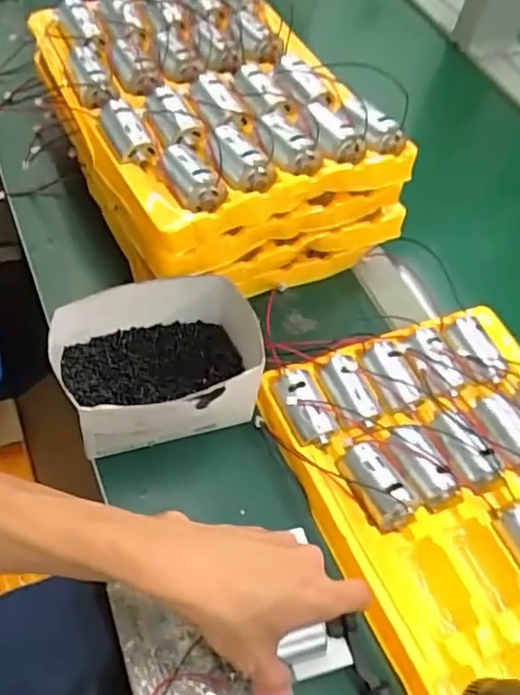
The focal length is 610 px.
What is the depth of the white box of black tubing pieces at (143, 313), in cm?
47.4
